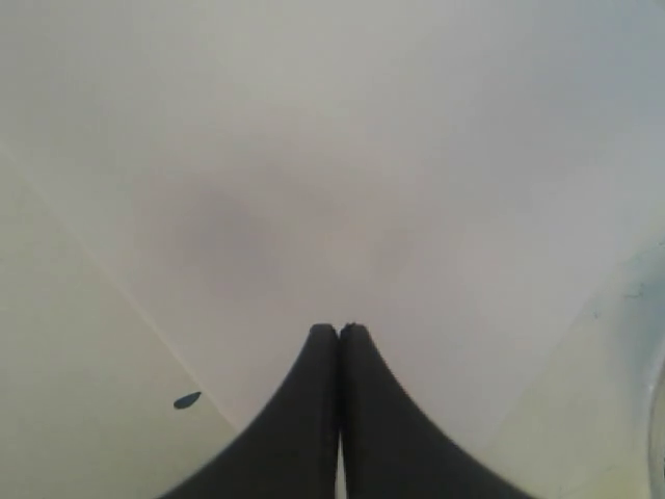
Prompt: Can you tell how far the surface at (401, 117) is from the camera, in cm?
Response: 19.4 cm

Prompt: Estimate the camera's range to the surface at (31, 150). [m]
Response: 0.146 m

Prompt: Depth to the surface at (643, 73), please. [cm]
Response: 25.5 cm

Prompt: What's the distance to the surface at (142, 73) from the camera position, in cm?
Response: 16.5 cm

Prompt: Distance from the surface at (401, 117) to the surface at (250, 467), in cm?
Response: 15.2 cm

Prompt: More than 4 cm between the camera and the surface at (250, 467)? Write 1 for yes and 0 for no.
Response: 1

